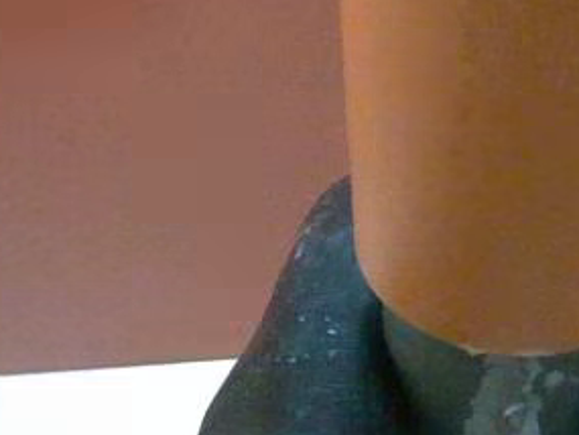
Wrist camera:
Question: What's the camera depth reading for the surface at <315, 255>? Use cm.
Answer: 7.4

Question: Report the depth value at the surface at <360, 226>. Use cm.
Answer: 6.3

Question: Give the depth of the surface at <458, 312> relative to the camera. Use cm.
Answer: 5.9

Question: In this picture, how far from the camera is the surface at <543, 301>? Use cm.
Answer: 5.7

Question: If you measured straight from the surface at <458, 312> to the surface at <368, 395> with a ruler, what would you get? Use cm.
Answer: 1.0

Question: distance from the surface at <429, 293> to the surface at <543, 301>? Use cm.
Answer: 0.8

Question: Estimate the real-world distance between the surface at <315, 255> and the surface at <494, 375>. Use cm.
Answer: 2.0

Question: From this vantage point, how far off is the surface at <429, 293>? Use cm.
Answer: 5.9

